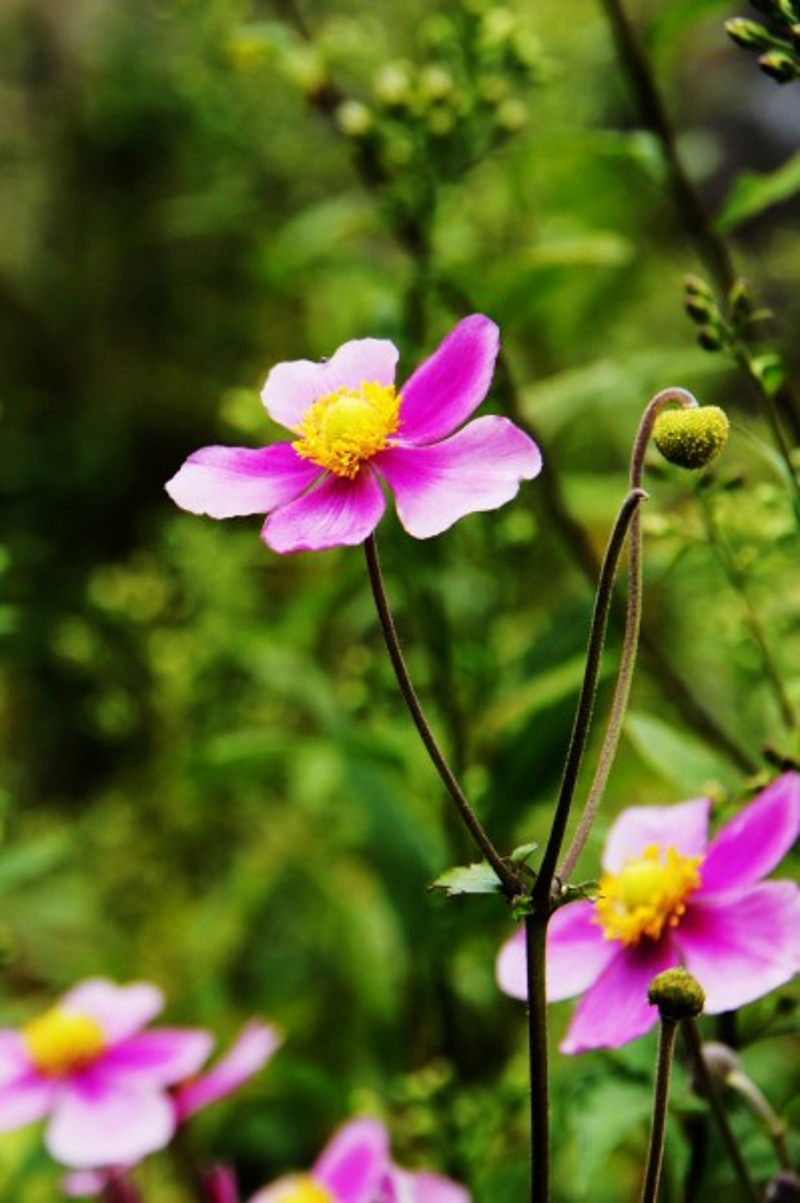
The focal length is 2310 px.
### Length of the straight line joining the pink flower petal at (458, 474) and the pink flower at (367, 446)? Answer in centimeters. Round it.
2 cm.

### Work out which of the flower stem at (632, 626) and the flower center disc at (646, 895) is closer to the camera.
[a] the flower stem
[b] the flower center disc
[a]

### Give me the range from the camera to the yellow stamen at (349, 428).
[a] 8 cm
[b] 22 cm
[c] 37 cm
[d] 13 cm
[c]

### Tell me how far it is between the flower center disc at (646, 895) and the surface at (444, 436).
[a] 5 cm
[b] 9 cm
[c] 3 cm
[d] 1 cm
[b]

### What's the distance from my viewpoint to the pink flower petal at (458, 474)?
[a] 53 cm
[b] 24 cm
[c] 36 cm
[c]

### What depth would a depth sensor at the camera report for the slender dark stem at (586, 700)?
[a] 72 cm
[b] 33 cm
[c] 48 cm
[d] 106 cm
[b]

